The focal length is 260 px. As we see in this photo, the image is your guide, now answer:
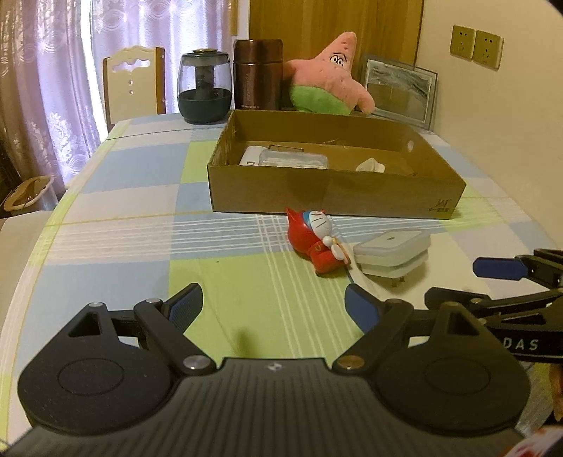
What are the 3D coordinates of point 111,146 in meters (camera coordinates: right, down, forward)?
(-0.338, -0.160, 0.452)

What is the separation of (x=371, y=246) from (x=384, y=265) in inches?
1.03

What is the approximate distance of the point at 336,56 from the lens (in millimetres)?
521

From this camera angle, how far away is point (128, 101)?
1.025 metres

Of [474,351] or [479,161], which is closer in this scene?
[474,351]

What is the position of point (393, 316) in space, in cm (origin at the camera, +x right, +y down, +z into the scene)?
(4.3, 3.3, 8.3)

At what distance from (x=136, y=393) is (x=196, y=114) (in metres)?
0.562

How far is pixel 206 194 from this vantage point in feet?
1.111

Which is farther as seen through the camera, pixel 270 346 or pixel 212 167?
pixel 212 167

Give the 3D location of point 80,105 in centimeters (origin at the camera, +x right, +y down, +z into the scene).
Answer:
(-112.7, -68.4, 110.2)

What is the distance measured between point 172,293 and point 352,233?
204mm

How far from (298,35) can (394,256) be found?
0.583m

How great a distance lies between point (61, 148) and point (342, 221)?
1775mm

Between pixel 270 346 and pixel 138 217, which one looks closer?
pixel 270 346

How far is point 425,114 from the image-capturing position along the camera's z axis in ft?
1.893

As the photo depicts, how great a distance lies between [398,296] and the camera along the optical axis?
9.02 inches

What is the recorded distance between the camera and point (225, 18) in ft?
3.460

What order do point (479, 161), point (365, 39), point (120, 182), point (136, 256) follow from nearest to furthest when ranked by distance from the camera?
1. point (136, 256)
2. point (120, 182)
3. point (479, 161)
4. point (365, 39)

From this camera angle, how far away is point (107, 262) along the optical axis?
23.8cm

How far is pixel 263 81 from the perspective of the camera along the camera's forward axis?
502mm

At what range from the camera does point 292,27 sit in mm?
507

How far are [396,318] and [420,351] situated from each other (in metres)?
0.023

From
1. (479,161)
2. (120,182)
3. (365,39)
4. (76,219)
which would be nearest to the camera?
(76,219)
